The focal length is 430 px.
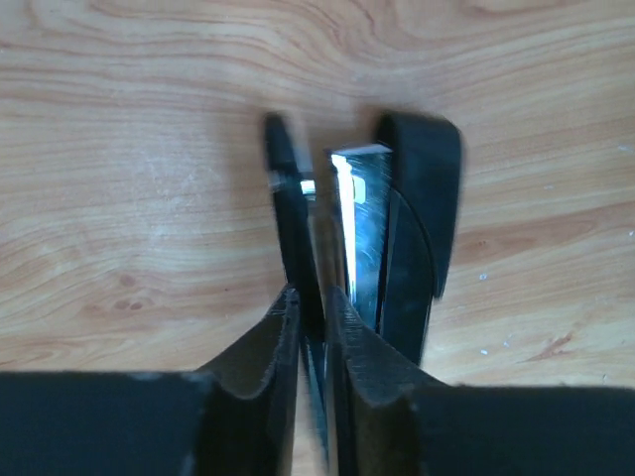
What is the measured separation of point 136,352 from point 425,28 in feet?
0.539

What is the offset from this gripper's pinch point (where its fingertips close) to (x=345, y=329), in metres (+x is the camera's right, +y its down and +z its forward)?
(0.009, 0.003, -0.047)

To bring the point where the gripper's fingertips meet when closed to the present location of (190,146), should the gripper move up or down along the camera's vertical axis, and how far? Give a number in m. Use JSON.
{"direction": "up", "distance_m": 0.051}

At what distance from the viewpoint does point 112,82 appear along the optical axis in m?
0.138

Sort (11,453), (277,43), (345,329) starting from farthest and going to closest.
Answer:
(277,43) → (345,329) → (11,453)

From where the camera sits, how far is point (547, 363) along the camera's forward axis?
20.8 cm

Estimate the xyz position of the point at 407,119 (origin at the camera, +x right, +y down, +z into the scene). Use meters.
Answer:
(0.028, -0.037, 0.133)

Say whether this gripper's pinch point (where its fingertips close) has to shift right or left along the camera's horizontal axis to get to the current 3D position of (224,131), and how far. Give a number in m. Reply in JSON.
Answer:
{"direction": "left", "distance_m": 0.030}

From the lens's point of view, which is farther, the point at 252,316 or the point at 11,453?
the point at 252,316

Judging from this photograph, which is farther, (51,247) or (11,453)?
(51,247)

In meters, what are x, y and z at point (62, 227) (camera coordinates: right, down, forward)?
(-0.091, -0.004, 0.152)

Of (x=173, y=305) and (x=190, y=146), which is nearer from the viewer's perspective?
(x=190, y=146)

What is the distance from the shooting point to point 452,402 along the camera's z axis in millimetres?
34

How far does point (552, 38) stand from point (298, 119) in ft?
0.312

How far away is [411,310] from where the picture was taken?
14.7 centimetres

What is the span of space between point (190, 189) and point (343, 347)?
9.0 centimetres

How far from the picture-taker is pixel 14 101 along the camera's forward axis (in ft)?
0.446

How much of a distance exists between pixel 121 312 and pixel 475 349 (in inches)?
6.11

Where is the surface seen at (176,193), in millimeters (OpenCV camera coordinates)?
(-51, -16, 153)

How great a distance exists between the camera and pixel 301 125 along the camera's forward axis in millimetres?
151

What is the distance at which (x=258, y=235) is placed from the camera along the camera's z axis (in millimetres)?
163

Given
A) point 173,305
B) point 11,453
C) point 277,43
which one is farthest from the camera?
point 173,305

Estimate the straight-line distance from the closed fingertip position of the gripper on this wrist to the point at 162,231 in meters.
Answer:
0.060

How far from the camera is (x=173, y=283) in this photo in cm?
16.6

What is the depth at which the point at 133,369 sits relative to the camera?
177 mm

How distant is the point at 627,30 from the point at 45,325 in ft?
0.802

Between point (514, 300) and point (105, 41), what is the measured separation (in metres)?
0.188
